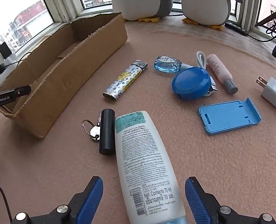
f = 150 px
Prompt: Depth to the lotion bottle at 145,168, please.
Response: Roughly 11.4 cm

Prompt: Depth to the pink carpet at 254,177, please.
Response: Roughly 11.2 cm

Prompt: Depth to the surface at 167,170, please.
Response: Roughly 11.3 cm

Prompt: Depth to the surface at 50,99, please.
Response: Roughly 18.0 cm

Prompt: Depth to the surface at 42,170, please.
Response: Roughly 15.9 cm

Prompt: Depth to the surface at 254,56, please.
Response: Roughly 22.7 cm

